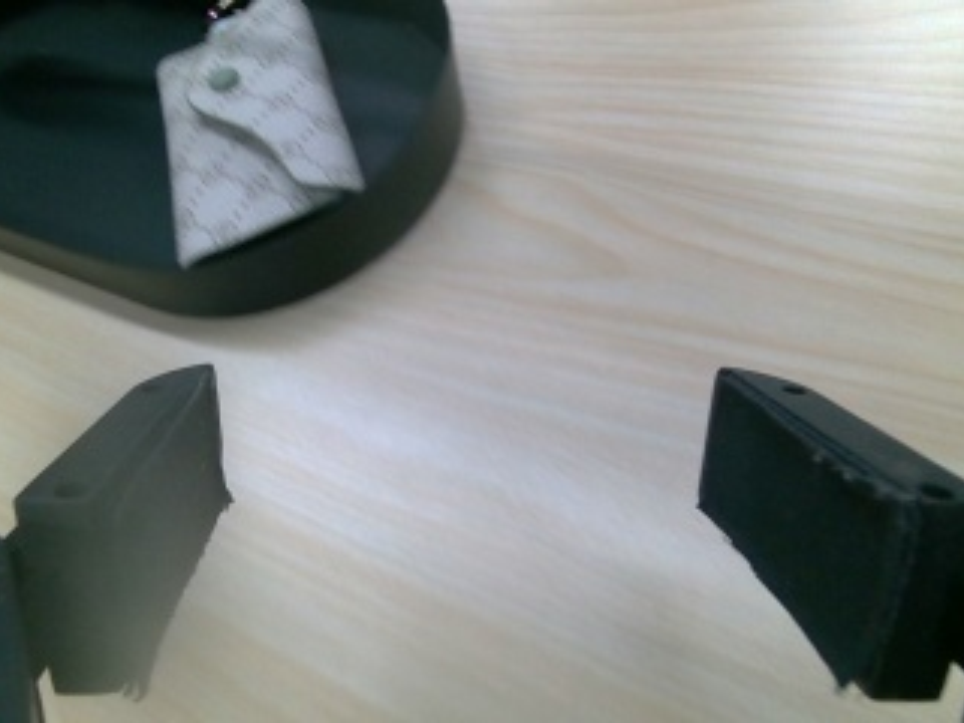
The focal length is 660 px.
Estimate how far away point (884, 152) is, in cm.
18.5
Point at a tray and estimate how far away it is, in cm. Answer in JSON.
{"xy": [429, 137], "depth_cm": 19.7}
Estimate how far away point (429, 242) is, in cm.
20.7
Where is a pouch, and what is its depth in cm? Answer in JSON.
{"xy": [257, 122], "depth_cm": 21.4}
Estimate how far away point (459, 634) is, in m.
0.153
